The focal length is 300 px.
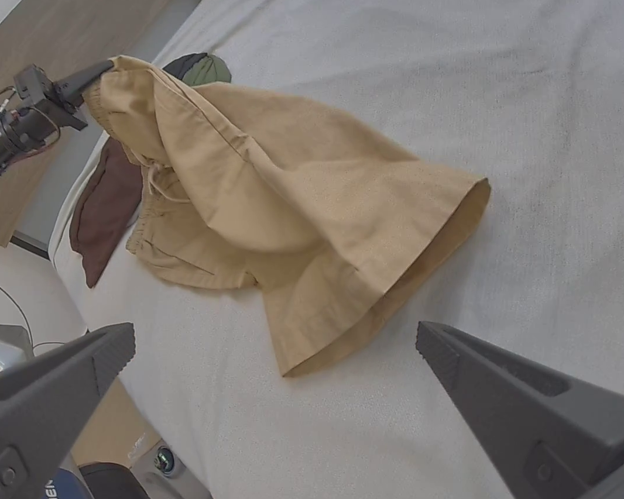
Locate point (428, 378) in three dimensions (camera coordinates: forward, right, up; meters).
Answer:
(0.202, 0.079, -0.089)

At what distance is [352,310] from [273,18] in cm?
58.5

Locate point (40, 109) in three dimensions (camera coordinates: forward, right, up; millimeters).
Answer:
(231, -303, 140)

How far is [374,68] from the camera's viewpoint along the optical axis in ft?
1.024

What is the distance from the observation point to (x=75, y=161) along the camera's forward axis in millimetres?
772

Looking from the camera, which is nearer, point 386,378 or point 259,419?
point 386,378

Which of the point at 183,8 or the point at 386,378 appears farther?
the point at 183,8

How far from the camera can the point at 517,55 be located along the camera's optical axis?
223 millimetres

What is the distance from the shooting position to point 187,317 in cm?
33.3

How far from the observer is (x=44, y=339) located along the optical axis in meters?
0.676

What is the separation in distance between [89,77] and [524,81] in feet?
1.509

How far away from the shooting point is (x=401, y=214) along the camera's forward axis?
18.7 cm

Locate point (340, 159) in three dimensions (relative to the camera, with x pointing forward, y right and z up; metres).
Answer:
(0.249, 0.026, 0.075)

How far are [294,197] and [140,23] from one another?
1.109m

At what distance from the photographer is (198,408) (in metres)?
0.286

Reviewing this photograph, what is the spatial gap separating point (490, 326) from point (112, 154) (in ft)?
2.171

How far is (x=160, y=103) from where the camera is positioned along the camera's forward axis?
10.71 inches

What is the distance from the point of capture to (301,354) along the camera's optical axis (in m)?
0.224

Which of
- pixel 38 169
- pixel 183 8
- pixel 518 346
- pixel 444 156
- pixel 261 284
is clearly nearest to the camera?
pixel 518 346

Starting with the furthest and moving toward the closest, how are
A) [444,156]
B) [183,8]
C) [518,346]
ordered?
[183,8]
[444,156]
[518,346]

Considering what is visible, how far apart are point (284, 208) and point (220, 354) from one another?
6.39 inches

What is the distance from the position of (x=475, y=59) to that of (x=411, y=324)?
0.255 meters

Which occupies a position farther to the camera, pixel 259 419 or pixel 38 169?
pixel 38 169
